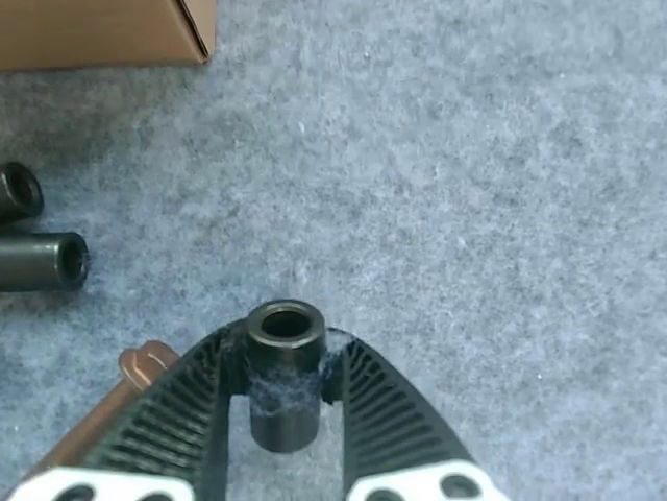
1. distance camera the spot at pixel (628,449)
The depth of the spot at pixel (628,449) is 0.136 m.
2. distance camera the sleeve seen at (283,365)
The depth of the sleeve seen at (283,365) is 0.103 m.
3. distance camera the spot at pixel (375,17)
The depth of the spot at pixel (375,17) is 0.166 m.
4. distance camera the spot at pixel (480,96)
The depth of the spot at pixel (480,96) is 0.158 m.
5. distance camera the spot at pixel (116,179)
The depth of the spot at pixel (116,179) is 0.158 m.
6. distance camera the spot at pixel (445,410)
The depth of the spot at pixel (445,410) is 0.140 m.
